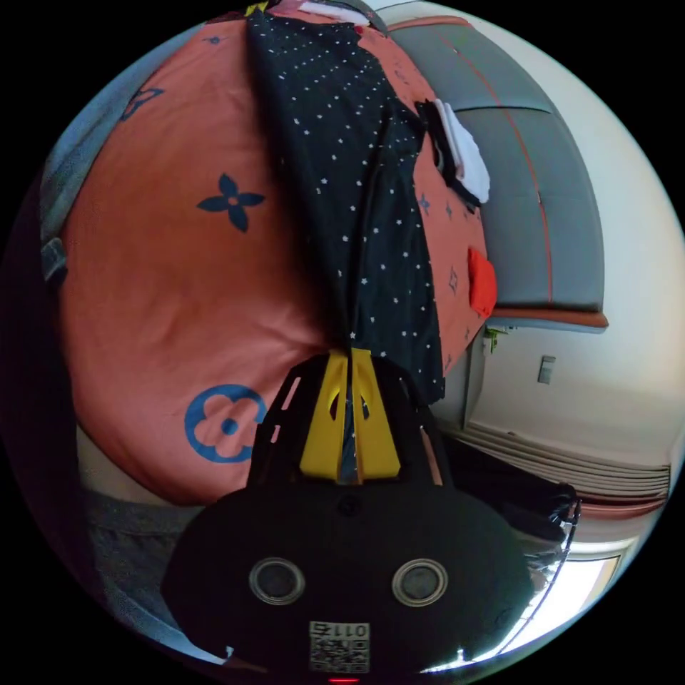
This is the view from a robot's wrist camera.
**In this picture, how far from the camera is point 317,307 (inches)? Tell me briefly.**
Point 317,307 has a depth from the camera of 7.8 in.

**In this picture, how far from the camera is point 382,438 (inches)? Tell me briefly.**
Point 382,438 has a depth from the camera of 2.7 in.

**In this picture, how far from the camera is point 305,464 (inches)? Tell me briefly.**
Point 305,464 has a depth from the camera of 2.4 in.

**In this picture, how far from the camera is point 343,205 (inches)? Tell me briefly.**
Point 343,205 has a depth from the camera of 7.5 in.

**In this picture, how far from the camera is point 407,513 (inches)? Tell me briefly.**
Point 407,513 has a depth from the camera of 1.6 in.

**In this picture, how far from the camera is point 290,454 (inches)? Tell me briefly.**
Point 290,454 has a depth from the camera of 2.5 in.

